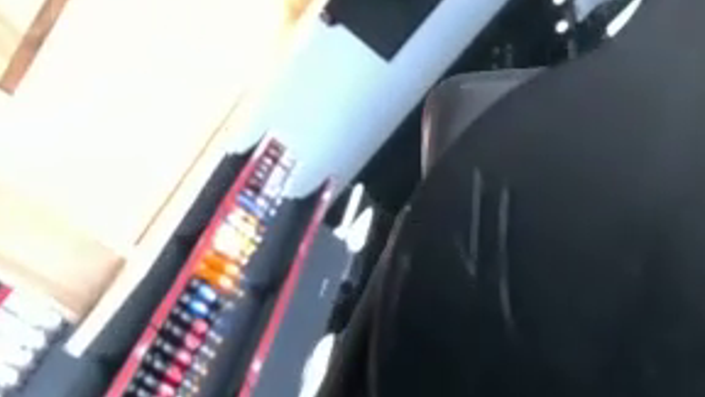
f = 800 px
So which is further, the spot at pixel <121, 236> or the spot at pixel <135, 133>?
a) the spot at pixel <121, 236>
b) the spot at pixel <135, 133>
b
distance from camera to the spot at pixel <138, 77>?
a) 119.9 centimeters
b) 83.9 centimeters
c) 171.5 centimeters
a
By how much does the camera's distance to the spot at pixel <160, 148> exceed its distance to the spot at pixel <55, 67>?
a) 58.1 centimeters
b) 28.4 centimeters
c) 13.9 centimeters
d) 6.8 centimeters
b
